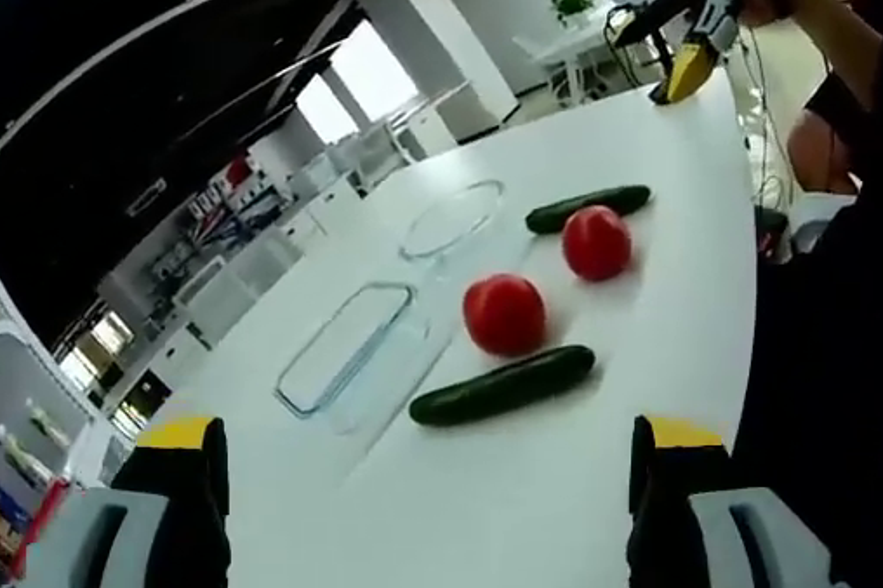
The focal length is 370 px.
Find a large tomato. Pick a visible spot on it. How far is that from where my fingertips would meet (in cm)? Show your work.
Where the fingertips would meet: pixel (421, 384), depth ≈ 12.4 cm
Large tomato: pixel (503, 307), depth ≈ 29.2 cm
Ahead = object depth - fingertip depth = 29.2 - 12.4 = 16.8 cm
Right of the fingertips ≈ 6.4 cm
Down from the fingertips ≈ 0.2 cm
Total distance = √(ahead² + right² + down²) = √(16.8² + 6.4² + 0.2²) = 18.0 cm
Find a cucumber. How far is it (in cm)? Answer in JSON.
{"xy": [513, 385], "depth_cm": 25.5}
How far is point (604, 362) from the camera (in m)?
0.25
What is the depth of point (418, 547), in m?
0.20
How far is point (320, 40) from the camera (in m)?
4.97
